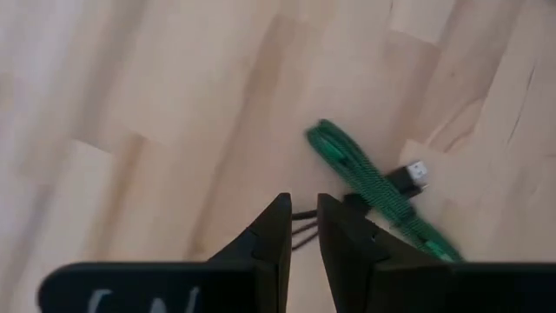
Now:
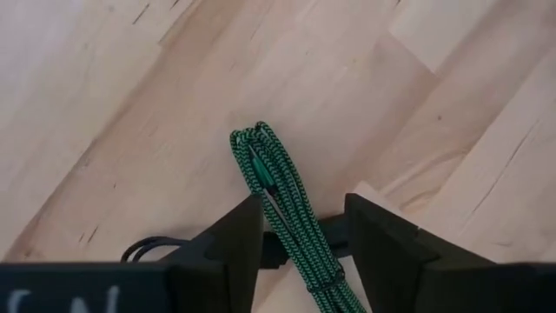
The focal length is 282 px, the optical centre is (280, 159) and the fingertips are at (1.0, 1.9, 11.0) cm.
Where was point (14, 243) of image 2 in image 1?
[187, 244]
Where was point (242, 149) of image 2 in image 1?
[315, 140]
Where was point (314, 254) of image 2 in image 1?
[390, 200]
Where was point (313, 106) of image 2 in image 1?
[353, 95]
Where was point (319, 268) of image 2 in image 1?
[397, 209]
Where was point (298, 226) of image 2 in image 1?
[371, 184]
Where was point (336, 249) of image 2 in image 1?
[406, 192]
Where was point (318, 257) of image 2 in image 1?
[394, 202]
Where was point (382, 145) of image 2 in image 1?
[414, 108]
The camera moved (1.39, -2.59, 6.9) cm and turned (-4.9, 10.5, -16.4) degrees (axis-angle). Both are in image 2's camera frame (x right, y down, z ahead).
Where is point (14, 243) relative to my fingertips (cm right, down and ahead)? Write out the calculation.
Match in image 1: (187, 244)
Lens distortion: small
With the camera's turn undone = (187, 244) rotated by (4.9, -10.5, 16.4) degrees = (109, 186)
Disparity in x = 109 - 14 = 95 px
Pixels from centre = 109 - 280 = -171 px
Depth = (focal length · move right - pixels from centre · move ahead) / disparity = (282 · 1.39 - (-171) · 6.9) / 95 = (391.98 - (-1179.9)) / 95 = 1571.88 / 95 = 16.5 cm
Right of the camera ≈ -15.7 cm
Down from the camera ≈ 5.0 cm
From the fingertips = (right, down, depth) - fingertips = (-15.7, 5.0, 16.5) - (1.0, 1.9, 11.0) = (-16.7, 3.1, 5.5) cm
If I closed now, would that point be between the fingertips? no
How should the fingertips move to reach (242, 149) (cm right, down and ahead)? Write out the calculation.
Match in image 1: (315, 140)
Lens distortion: small
With the camera's turn undone = (315, 140) rotated by (4.9, -10.5, 16.4) degrees = (271, 119)
Disparity in y = 119 - 149 = -30 px
Pixels from centre = 119 - 159 = -40 px
Depth = (focal length · move down - pixels from centre · move ahead) / disparity = (282 · (-2.59) - (-40) · 6.9) / (-30) = (-730.38 - (-276)) / (-30) = -454.38 / (-30) = 15.1 cm
Right of the camera = (x - centre x) · depth / focal length = (242 - 280) · 15.1 / 282 = -2.0 cm
Down from the camera = (y - centre y) · depth / focal length = (149 - 159) · 15.1 / 282 = -0.5 cm
From the fingertips = (right, down, depth) - fingertips = (-2.0, -0.5, 15.1) - (1.0, 1.9, 11.0) = (-3.0, -2.4, 4.1) cm
If I closed now, would that point be between the fingertips? no
